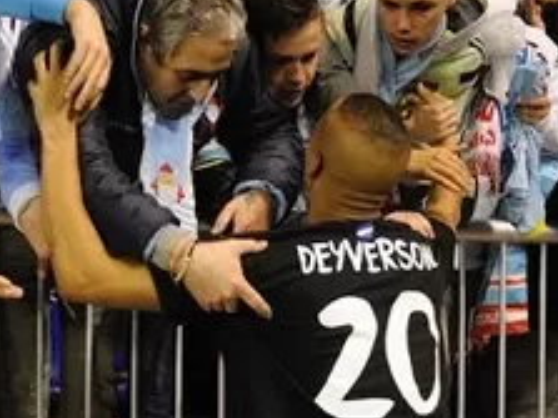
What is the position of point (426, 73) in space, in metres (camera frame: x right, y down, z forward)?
(0.46, -0.42, 5.99)

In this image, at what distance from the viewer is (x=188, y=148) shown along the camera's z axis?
5210mm

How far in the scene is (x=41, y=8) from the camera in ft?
16.1

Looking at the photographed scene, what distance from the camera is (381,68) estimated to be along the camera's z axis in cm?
596

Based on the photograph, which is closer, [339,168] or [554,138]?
[339,168]

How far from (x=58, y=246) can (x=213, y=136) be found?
94cm

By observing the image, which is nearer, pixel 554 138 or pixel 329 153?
pixel 329 153

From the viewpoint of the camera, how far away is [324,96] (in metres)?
5.85

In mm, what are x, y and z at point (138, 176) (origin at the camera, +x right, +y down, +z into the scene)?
(-378, -88, 5114)

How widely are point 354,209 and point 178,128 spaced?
0.67m

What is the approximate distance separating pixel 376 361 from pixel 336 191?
430mm

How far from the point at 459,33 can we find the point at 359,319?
172 centimetres

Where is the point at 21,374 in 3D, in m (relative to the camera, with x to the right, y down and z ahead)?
(-0.72, 0.46, 5.26)

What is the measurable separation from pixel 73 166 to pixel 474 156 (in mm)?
1866

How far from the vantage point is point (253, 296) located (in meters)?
4.55

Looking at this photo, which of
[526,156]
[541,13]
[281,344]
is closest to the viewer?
[281,344]

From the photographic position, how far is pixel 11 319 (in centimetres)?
526

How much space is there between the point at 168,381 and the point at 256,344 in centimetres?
114

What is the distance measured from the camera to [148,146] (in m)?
5.10

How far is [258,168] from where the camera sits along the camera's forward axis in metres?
5.40

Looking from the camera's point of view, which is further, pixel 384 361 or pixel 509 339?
pixel 509 339

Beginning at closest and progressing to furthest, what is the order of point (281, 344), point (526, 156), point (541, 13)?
point (281, 344) → point (526, 156) → point (541, 13)

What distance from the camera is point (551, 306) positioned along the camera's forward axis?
6.83 metres
